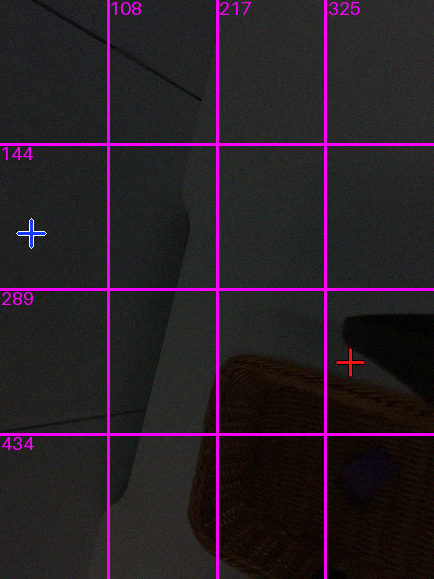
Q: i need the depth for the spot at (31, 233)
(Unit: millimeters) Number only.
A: 519
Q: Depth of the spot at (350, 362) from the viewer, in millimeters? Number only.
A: 541
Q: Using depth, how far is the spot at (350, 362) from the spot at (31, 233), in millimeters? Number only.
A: 329
